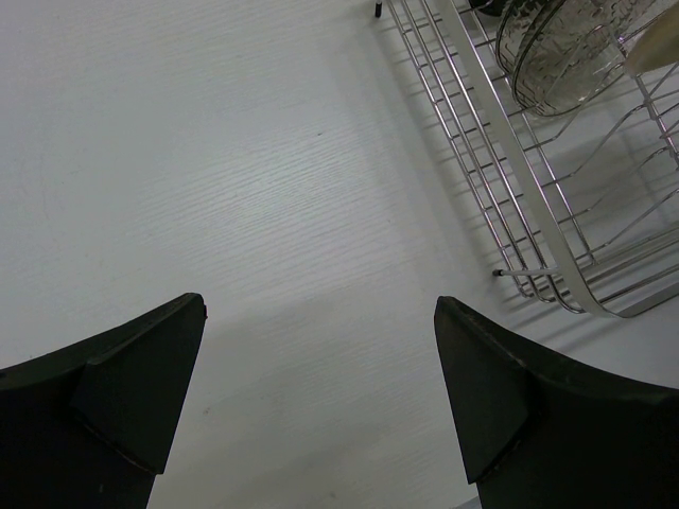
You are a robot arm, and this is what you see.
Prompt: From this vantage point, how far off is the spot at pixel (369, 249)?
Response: 12.4 inches.

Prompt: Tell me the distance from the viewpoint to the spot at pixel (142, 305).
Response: 11.5 inches.

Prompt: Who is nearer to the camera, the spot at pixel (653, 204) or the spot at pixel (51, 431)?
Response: The spot at pixel (51, 431).

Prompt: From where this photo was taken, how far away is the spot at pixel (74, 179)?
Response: 11.8 inches.

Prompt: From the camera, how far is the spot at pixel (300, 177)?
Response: 12.5 inches.

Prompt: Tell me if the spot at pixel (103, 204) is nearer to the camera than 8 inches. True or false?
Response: False.

